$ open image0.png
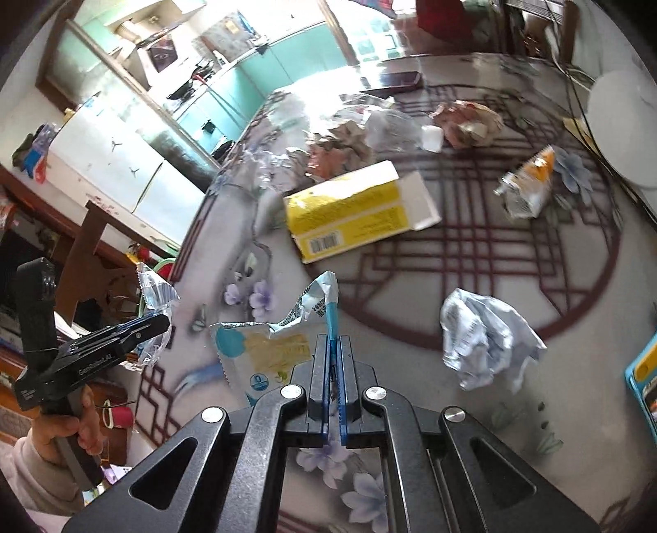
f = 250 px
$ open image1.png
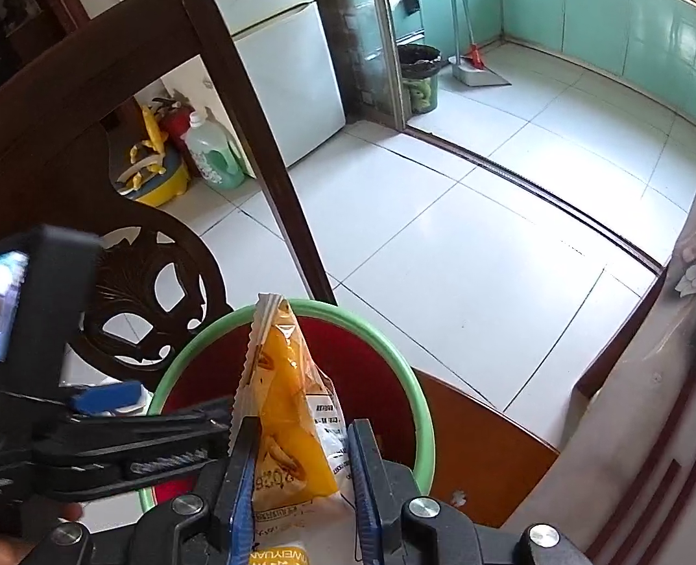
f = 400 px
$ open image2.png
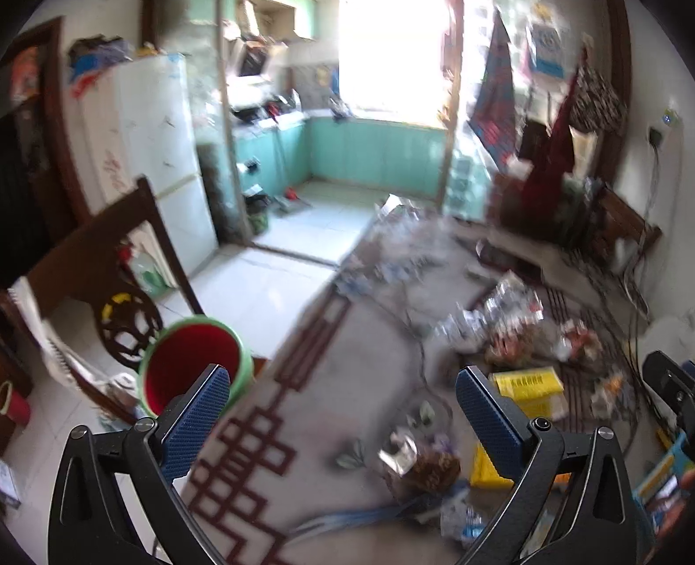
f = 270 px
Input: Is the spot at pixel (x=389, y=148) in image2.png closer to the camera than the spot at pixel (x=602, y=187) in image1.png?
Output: no
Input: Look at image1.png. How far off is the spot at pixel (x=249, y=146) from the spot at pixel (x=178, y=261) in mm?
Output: 127 mm
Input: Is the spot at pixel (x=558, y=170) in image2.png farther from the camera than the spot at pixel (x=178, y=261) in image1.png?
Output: yes
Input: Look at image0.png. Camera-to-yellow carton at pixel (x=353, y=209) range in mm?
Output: 228 mm
